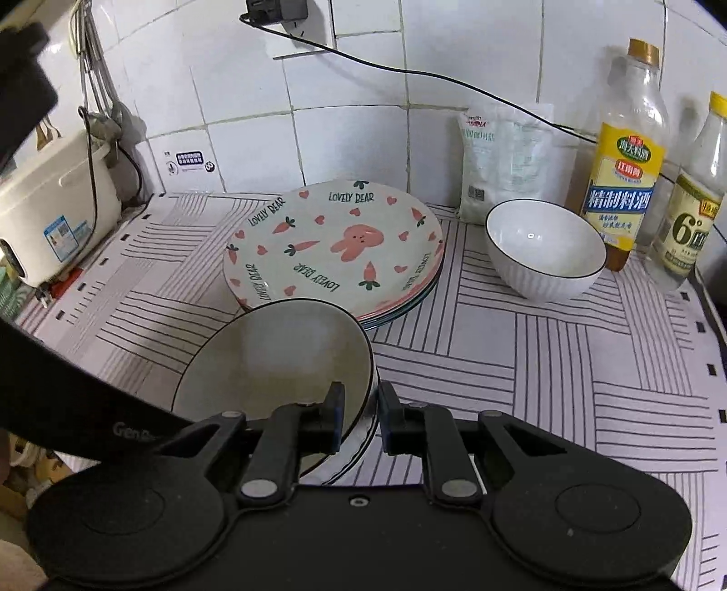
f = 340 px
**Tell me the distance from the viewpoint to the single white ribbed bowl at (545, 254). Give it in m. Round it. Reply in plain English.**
It's roughly 0.30 m from the lens.

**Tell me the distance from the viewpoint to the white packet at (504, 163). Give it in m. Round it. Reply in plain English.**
It's roughly 0.31 m from the lens.

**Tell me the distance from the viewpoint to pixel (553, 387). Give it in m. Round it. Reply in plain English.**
It's roughly 0.23 m from the lens.

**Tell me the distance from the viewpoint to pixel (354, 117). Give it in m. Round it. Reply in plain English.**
It's roughly 0.37 m from the lens.

